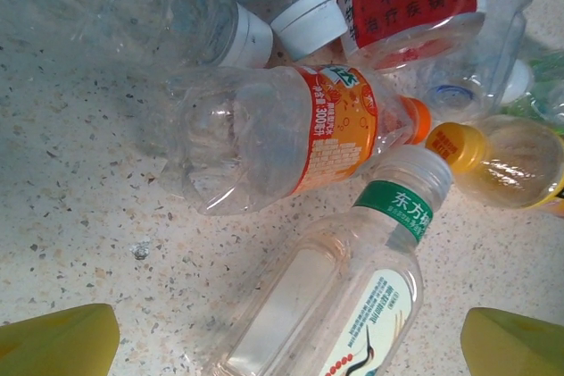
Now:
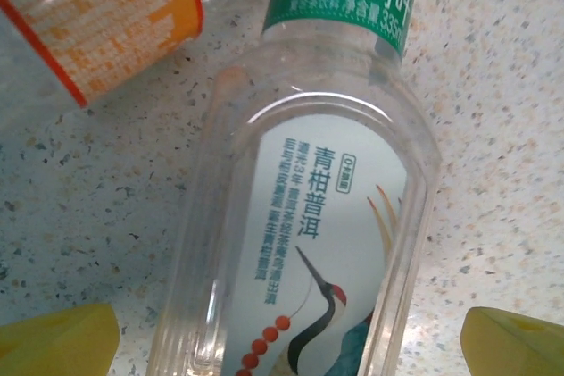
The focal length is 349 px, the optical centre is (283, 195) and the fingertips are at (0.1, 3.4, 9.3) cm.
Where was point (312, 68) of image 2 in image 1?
[395, 247]
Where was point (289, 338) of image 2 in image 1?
[349, 365]
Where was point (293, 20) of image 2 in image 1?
[387, 215]
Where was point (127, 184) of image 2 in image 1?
[239, 234]
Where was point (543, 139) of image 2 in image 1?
[435, 305]
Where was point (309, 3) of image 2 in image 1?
[397, 212]
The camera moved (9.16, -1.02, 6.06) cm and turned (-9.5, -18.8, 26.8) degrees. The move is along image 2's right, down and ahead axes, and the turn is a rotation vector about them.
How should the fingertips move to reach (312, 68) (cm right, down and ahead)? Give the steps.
In image 1: (395, 247)
Lens distortion: small
With the camera's turn undone = (395, 247) rotated by (9.5, 18.8, -26.8) degrees = (538, 98)
Disparity in x = 538 - 312 = 226 px
Pixels from centre = 538 - 283 = 255 px
Depth = (focal length * move right - pixels from centre * move ahead) / disparity = (349 * 9.16 - 255 * 6.06) / 226 = (3196.84 - 1545.3) / 226 = 1651.54 / 226 = 7.3 cm
Right of the camera = (x - centre x) * depth / focal length = (312 - 283) * 7.3 / 349 = 0.6 cm
Down from the camera = (y - centre y) * depth / focal length = (68 - 195) * 7.3 / 349 = -2.7 cm
From the fingertips = (right, down, depth) - fingertips = (0.6, -2.7, 7.3) - (0.1, 3.4, 9.3) = (0.5, -6.1, -2.0) cm
Between the fingers? no
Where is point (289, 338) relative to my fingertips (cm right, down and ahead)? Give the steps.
In image 1: (349, 365)
Lens distortion: small
With the camera's turn undone = (349, 365) rotated by (9.5, 18.8, -26.8) degrees = (536, 241)
Disparity in x = 536 - 289 = 247 px
Pixels from centre = 536 - 283 = 253 px
Depth = (focal length * move right - pixels from centre * move ahead) / disparity = (349 * 9.16 - 253 * 6.06) / 247 = (3196.84 - 1533.18) / 247 = 1663.66 / 247 = 6.7 cm
Right of the camera = (x - centre x) * depth / focal length = (289 - 283) * 6.7 / 349 = 0.1 cm
Down from the camera = (y - centre y) * depth / focal length = (338 - 195) * 6.7 / 349 = 2.7 cm
From the fingertips = (right, down, depth) - fingertips = (0.1, 2.7, 6.7) - (0.1, 3.4, 9.3) = (0.0, -0.7, -2.6) cm
Between the fingers? maybe
